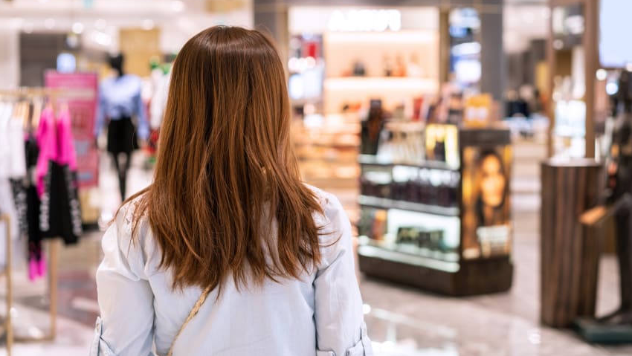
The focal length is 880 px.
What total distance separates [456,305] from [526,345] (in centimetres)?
108

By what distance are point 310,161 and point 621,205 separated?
21.6ft

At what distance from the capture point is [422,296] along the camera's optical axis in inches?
253

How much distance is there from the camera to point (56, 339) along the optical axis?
5294 millimetres

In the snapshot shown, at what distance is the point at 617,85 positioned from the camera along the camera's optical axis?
4.98 m

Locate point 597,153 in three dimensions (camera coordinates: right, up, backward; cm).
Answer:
(258, 22, -807)

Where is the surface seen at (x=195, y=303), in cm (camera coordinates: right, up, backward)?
(-20, -21, -145)

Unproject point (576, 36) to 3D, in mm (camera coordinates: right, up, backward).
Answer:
(2084, 1136, -7046)

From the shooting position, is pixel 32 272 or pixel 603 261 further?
pixel 603 261

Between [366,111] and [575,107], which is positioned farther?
[575,107]

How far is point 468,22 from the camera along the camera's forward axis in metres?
11.7

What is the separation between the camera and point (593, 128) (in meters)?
5.31

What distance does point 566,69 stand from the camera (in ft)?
67.2

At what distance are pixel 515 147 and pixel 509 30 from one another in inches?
349

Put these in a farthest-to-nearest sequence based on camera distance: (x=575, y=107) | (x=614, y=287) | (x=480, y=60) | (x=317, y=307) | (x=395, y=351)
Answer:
1. (x=480, y=60)
2. (x=575, y=107)
3. (x=614, y=287)
4. (x=395, y=351)
5. (x=317, y=307)

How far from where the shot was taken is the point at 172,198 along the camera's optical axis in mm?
1419

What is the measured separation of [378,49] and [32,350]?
7.62m

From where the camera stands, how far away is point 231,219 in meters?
1.42

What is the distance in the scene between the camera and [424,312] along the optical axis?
5.92 m

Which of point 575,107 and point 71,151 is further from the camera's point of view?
point 575,107

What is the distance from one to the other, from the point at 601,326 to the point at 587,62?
5.05 ft

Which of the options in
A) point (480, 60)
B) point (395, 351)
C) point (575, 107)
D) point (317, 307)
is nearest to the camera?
point (317, 307)

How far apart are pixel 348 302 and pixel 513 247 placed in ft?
24.4
